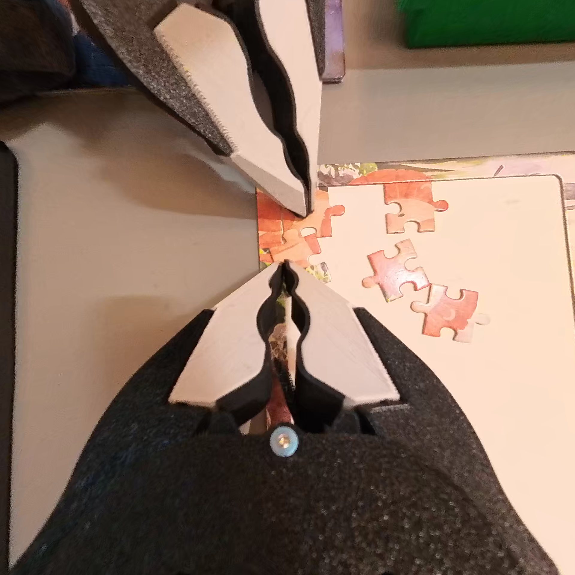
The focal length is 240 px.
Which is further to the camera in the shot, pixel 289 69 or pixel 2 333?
pixel 2 333

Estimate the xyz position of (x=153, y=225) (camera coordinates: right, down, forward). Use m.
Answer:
(-0.090, -0.042, 0.163)

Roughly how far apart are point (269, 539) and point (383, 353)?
0.176 ft

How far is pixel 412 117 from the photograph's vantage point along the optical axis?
0.17 m

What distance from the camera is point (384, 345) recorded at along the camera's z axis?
3.12 inches

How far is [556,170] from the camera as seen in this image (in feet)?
0.53

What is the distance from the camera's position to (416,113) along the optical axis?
0.17 m

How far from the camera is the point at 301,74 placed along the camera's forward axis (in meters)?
0.10

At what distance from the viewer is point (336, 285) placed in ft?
0.52

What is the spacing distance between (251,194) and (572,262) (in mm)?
217

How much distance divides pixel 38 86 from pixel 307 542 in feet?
0.88

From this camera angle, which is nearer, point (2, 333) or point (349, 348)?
point (349, 348)

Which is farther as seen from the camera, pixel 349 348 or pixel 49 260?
pixel 49 260

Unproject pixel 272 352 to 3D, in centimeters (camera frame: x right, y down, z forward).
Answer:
(-0.9, 4.3, 15.7)

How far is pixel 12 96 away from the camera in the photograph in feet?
0.53

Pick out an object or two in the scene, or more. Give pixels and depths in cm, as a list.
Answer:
- green box (485, 21): 15.0 cm
- tray (515, 407): 15.4 cm

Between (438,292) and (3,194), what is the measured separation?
11.29 inches

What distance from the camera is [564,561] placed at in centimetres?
14.9
